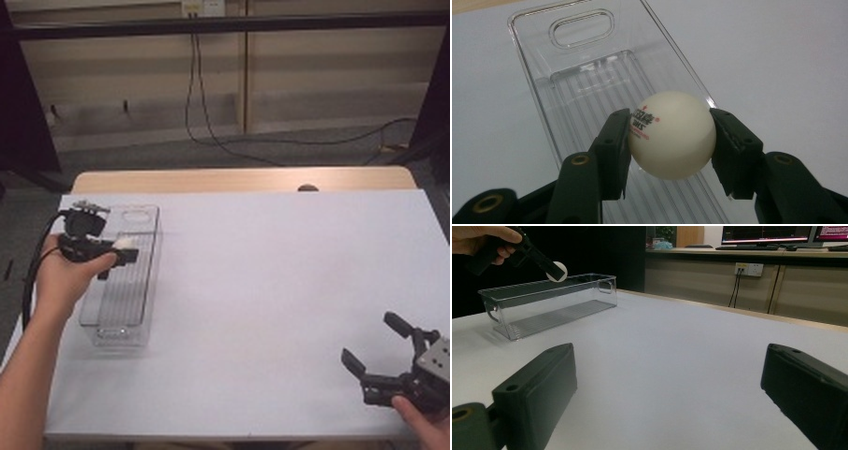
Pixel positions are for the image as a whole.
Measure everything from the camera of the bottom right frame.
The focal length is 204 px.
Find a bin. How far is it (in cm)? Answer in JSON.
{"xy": [546, 302], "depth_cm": 36.7}
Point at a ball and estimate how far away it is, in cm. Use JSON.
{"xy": [562, 267], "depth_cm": 39.9}
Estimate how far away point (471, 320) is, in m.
0.447
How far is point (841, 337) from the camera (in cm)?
32.9
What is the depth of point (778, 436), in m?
0.171
